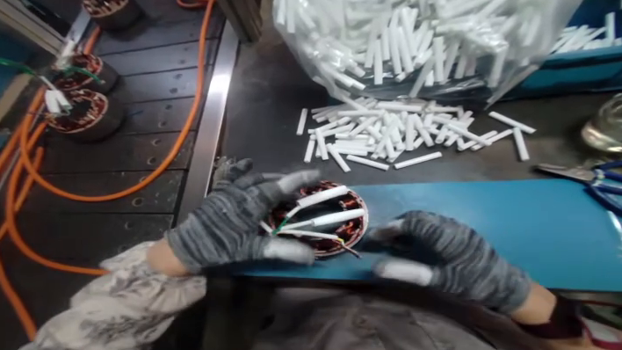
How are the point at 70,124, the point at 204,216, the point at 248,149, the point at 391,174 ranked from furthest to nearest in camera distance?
the point at 70,124 > the point at 248,149 > the point at 391,174 > the point at 204,216

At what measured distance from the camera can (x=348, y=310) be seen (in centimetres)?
35.8

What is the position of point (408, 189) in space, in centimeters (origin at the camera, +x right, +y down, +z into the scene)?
(12.8, 2.6, 37.0)

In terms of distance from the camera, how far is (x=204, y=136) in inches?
19.05

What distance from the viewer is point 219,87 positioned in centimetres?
52.8

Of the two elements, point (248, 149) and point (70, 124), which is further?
point (70, 124)

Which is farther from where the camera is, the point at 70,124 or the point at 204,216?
the point at 70,124

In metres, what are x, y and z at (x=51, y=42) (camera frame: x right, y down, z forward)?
(-0.642, -0.431, 0.675)

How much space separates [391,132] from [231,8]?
1.349 ft

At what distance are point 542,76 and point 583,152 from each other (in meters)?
0.14

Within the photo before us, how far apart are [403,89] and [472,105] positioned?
12.1 centimetres

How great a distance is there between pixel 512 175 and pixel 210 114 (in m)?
0.48

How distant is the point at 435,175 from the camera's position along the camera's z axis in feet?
1.23

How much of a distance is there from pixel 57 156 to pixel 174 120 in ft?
0.91

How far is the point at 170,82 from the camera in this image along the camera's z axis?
574 millimetres

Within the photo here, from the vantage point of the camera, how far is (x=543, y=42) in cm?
30.0

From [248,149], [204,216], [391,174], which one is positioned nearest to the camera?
[204,216]

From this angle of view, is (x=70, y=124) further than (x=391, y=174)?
Yes

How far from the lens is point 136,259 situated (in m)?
0.24

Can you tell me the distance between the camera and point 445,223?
0.25m

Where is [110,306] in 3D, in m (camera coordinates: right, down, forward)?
(-0.165, 0.143, 0.209)

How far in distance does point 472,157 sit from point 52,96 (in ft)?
2.25

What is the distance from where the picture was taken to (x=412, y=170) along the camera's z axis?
1.251 ft
